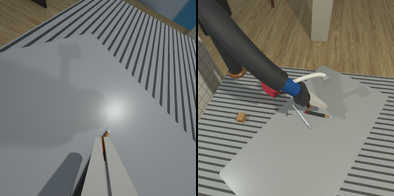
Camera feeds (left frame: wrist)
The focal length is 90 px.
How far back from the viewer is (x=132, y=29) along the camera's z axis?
1.175 ft

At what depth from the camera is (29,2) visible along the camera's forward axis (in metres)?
1.531

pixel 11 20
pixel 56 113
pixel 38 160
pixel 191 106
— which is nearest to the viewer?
pixel 38 160

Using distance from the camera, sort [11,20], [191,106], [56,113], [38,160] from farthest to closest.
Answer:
[11,20] → [191,106] → [56,113] → [38,160]

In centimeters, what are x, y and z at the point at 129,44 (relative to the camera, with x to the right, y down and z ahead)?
(10.7, -18.4, 31.0)

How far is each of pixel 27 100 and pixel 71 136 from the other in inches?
3.83

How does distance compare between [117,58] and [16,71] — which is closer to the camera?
[16,71]

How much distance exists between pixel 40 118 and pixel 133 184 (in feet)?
0.603

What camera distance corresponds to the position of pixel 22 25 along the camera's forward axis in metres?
1.279

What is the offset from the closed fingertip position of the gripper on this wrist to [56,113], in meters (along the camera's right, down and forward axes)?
(-0.079, -0.025, 0.049)

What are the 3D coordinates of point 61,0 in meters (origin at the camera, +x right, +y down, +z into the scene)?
(-0.726, -1.960, 1.813)

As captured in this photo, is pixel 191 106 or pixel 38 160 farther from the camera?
pixel 191 106

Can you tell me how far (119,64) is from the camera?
25.4 cm

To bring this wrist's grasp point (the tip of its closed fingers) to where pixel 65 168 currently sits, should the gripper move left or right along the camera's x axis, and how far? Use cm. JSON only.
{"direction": "left", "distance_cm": 5.2}

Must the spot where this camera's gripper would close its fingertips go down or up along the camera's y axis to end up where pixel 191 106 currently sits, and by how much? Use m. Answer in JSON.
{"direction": "up", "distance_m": 0.029}

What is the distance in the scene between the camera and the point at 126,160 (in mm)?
156

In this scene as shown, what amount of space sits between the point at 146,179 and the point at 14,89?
0.273m

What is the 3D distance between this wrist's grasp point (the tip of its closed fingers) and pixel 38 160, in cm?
9.8

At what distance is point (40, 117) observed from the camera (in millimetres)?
151

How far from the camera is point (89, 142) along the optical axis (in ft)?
0.503

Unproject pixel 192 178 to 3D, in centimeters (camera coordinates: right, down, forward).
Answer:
(17.9, 15.3, 17.1)

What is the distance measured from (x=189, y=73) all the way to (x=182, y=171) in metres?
0.321

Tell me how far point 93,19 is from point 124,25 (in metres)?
0.124

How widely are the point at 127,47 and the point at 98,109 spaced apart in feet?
0.809

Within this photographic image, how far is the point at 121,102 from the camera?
0.666 feet

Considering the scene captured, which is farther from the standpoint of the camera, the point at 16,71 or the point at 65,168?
the point at 16,71

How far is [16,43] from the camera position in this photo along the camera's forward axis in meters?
0.200
